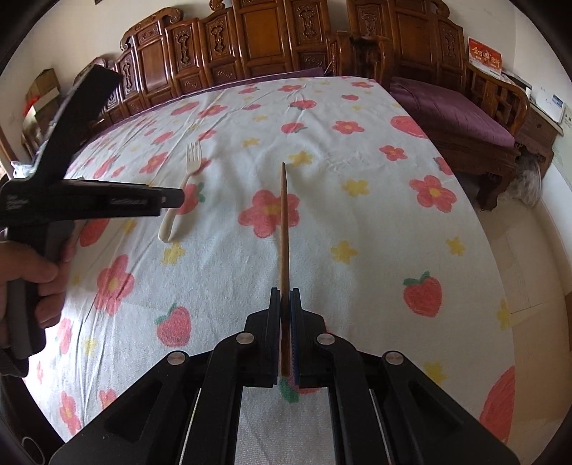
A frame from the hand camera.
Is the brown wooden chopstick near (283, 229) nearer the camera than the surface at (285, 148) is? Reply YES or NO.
YES
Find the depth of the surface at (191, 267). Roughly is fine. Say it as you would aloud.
seventeen centimetres
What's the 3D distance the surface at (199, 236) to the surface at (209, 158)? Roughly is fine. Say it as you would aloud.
thirteen centimetres
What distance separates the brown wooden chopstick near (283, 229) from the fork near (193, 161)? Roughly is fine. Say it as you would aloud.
nineteen centimetres
